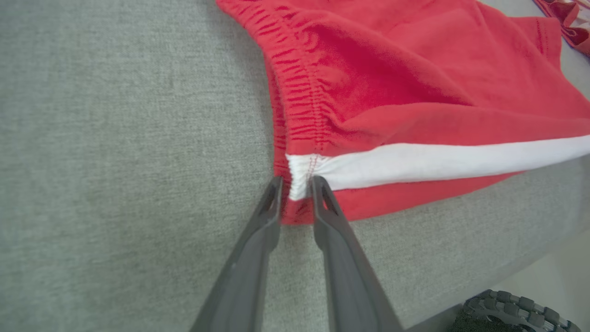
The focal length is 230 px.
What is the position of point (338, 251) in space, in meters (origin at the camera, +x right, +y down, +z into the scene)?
(0.012, 0.025, 0.061)

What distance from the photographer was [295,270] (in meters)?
0.09

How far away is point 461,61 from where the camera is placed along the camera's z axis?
0.505 ft

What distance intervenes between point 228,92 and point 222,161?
1.28 inches

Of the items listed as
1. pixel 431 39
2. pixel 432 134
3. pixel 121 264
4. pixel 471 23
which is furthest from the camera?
pixel 471 23

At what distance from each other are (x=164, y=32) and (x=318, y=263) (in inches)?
4.95

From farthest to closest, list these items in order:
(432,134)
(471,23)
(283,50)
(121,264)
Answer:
(471,23)
(432,134)
(283,50)
(121,264)

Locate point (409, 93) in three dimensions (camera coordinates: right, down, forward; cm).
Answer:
(6.5, -3.8, 12.7)

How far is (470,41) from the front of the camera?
0.16 m

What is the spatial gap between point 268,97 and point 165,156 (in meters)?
0.05

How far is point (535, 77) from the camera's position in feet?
0.60

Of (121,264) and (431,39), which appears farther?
(431,39)

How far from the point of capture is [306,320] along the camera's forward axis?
0.09 meters

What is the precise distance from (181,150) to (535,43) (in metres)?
0.32

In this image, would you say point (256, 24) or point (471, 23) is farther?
point (471, 23)

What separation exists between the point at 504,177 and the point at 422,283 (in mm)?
97

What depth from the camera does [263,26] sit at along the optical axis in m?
0.10

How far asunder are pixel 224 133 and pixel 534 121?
0.21m

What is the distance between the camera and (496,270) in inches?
5.03

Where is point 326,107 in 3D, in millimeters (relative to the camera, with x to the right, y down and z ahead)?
(14, -24, 102)

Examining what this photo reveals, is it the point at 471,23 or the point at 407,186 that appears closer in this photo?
the point at 407,186

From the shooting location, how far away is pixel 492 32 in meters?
0.18

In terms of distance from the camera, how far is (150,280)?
7.7cm
